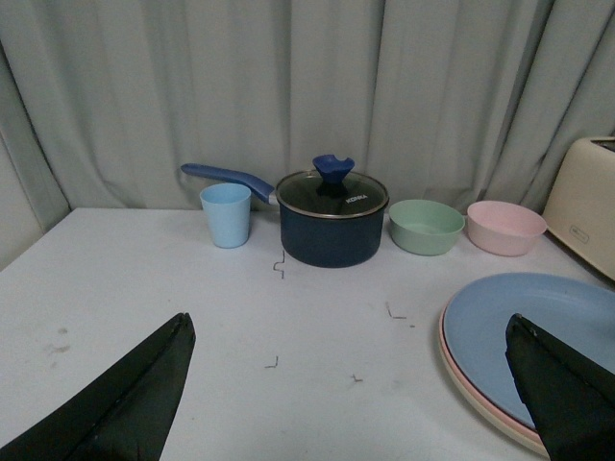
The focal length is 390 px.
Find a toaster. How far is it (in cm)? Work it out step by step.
Position in the image: (579, 210)
Endpoints: (578, 139), (578, 254)
Size in pixels = 254 - 139 = 115 px
True size ≈ 18.5 cm
Depth = focal length · true size / size in pixels = 390 · 18.5 / 115 = 62.7 cm
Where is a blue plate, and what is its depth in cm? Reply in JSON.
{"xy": [569, 307], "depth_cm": 47.4}
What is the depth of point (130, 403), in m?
0.071
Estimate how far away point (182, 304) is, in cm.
50.2
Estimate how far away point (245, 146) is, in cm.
63.7
